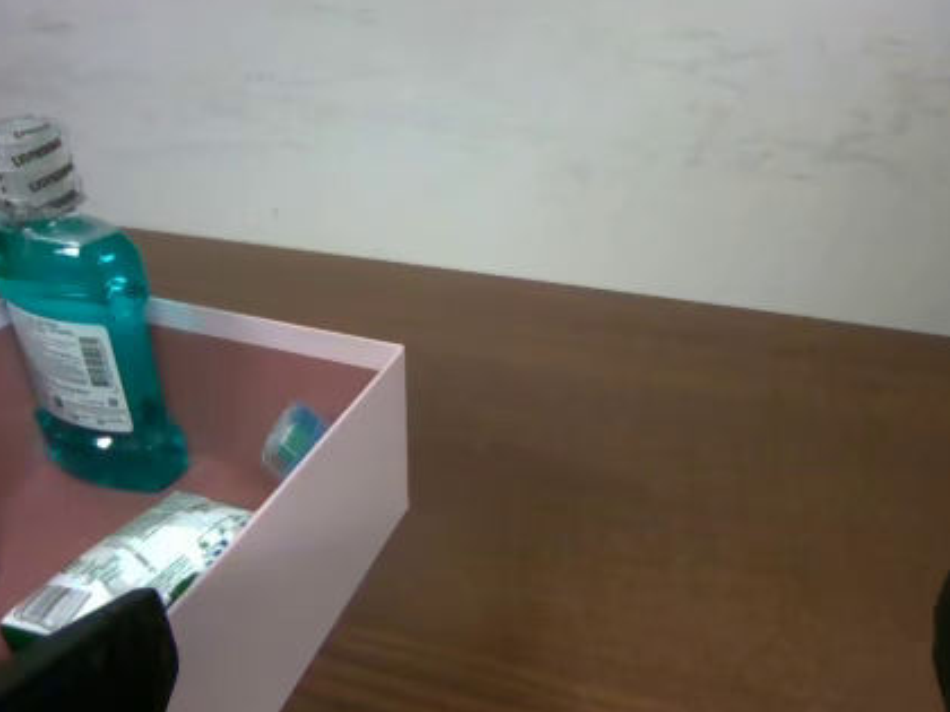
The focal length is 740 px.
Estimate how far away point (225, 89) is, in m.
0.606
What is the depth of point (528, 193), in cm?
59.8
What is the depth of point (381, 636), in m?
0.301
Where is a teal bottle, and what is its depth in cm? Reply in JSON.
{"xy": [62, 261], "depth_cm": 29.9}
